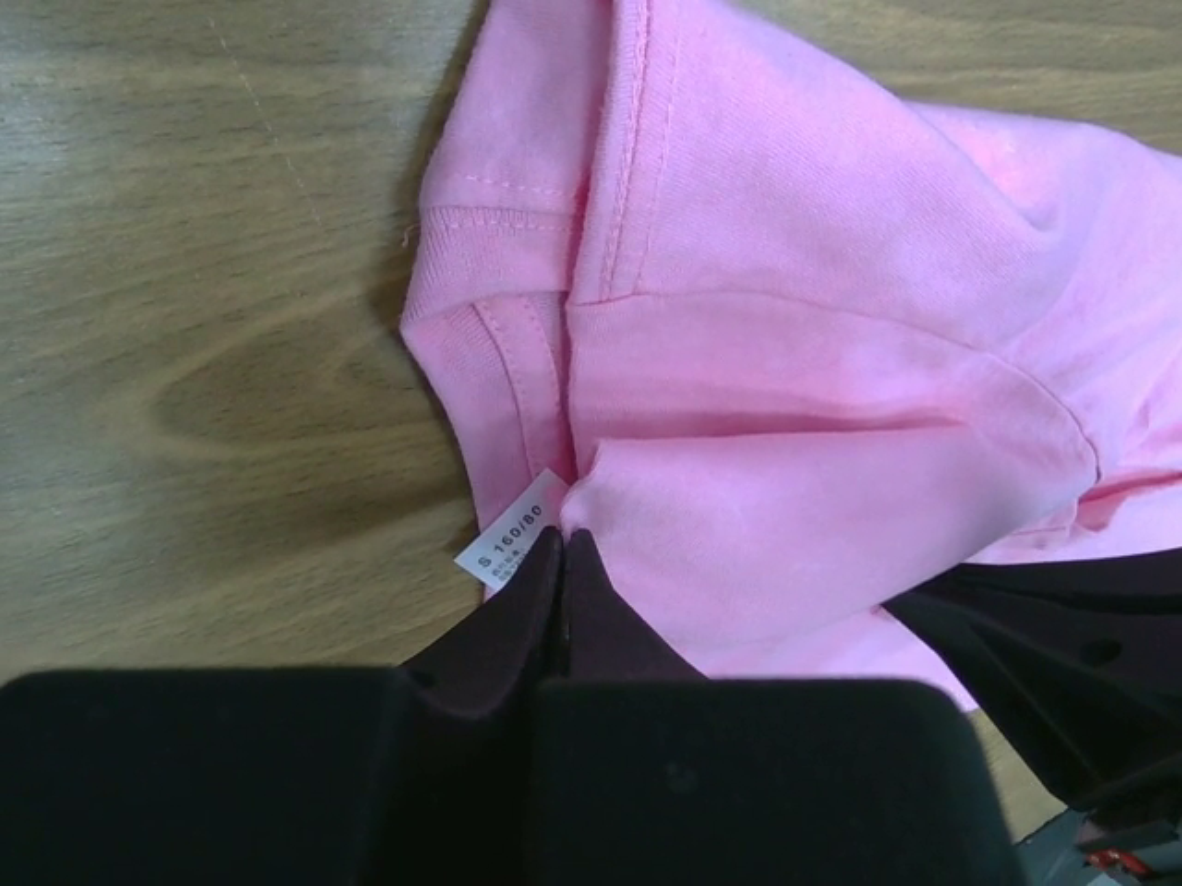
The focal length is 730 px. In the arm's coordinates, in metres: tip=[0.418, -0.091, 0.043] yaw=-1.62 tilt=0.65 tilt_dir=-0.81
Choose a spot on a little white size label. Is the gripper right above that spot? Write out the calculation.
Little white size label: pixel (508, 536)
Where the gripper would land: (530, 505)
Error right in the image: about -0.006 m
Error up in the image: about -0.007 m
Image right, in the arm's axes = (cos(yaw), sin(yaw)) = (cos(-1.62), sin(-1.62)) = (-0.049, -0.999)
Image up, in the arm's axes = (-sin(yaw), cos(yaw)) = (0.999, -0.049)
Move = error right * image right + error up * image up = -0.006 * (-0.049, -0.999) + (-0.007) * (0.999, -0.049) = (-0.007, 0.006) m
New position = tip + move = (0.418, -0.091) + (-0.007, 0.006) = (0.411, -0.085) m
Length of the move = sqrt((-0.007)^2 + 0.006^2) = 0.009 m
Lined up (within 0.02 m)? 0.009 < 0.02, so yes
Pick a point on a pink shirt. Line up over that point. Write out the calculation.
Pink shirt: pixel (795, 370)
Where the gripper would land: (530, 505)
Error right in the image: about 0.067 m
Error up in the image: about 0.024 m
Image right, in the arm's axes = (cos(yaw), sin(yaw)) = (cos(-1.62), sin(-1.62)) = (-0.049, -0.999)
Image up, in the arm's axes = (-sin(yaw), cos(yaw)) = (0.999, -0.049)
Move = error right * image right + error up * image up = 0.067 * (-0.049, -0.999) + 0.024 * (0.999, -0.049) = (0.021, -0.068) m
New position = tip + move = (0.418, -0.091) + (0.021, -0.068) = (0.439, -0.159) m
Length of the move = sqrt(0.021^2 + (-0.068)^2) = 0.071 m
Lined up already (within 0.02 m)? 0.071 >= 0.02, so no
